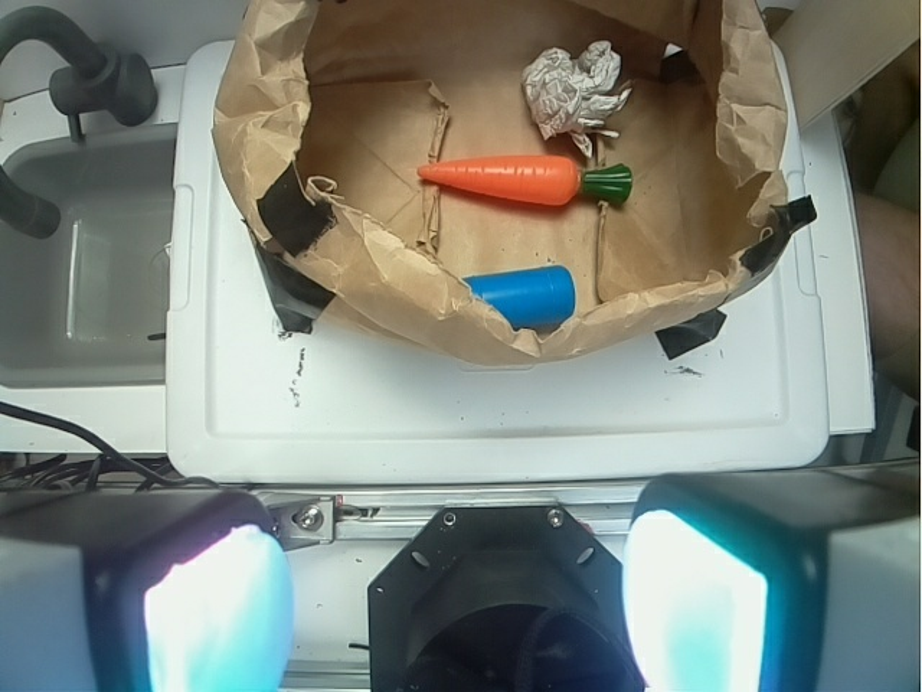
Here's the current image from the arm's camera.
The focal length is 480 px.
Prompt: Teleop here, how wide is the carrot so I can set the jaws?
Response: Close to 2.8 centimeters.

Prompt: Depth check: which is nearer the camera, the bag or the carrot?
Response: That's the bag.

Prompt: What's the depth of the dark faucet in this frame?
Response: I'd estimate 30.3 centimeters.

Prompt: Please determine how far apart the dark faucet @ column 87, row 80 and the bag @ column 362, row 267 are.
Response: roughly 29.6 centimeters

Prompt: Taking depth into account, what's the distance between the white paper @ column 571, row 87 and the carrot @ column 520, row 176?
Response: ~5.5 centimeters

